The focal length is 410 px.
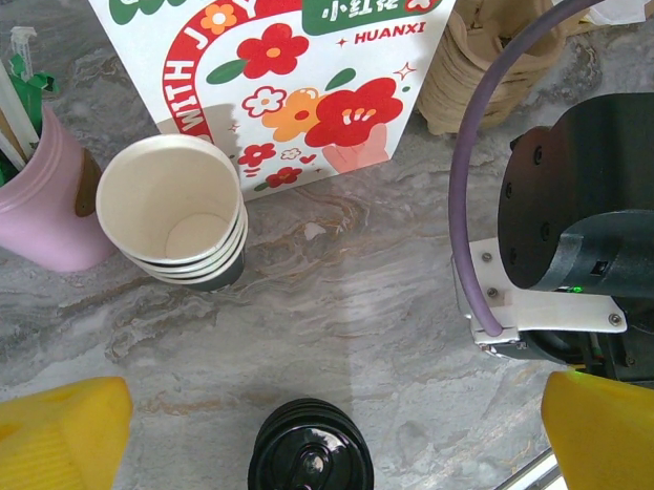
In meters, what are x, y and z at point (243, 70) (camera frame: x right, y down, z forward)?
(-0.054, -0.112, 0.264)

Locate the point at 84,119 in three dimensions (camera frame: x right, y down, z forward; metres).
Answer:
(-0.264, -0.137, 0.444)

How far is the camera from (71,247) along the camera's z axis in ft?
1.149

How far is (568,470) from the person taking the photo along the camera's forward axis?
84 mm

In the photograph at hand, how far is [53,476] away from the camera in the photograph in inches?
2.74

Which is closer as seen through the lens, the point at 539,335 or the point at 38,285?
the point at 539,335

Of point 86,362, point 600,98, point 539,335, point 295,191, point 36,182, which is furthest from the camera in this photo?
point 295,191

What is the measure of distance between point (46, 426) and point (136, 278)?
357 millimetres

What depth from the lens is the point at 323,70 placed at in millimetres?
292

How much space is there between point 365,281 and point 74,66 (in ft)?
1.344

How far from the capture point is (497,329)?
7.80 inches

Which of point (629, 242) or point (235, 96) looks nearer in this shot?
point (629, 242)

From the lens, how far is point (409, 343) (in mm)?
400

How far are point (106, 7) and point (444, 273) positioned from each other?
0.353 metres

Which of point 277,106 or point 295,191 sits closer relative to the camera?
point 277,106

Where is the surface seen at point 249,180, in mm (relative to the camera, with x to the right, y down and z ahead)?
(-74, -61, 395)

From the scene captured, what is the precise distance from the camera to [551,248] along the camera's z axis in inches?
4.90

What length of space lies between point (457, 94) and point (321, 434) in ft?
1.028

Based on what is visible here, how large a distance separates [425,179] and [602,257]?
34.3cm

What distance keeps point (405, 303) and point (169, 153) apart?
0.258m

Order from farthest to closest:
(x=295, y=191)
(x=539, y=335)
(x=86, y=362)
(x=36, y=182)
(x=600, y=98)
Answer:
(x=295, y=191) → (x=86, y=362) → (x=36, y=182) → (x=539, y=335) → (x=600, y=98)

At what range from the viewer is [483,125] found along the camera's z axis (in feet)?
1.402

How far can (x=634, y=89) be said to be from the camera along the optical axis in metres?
0.520
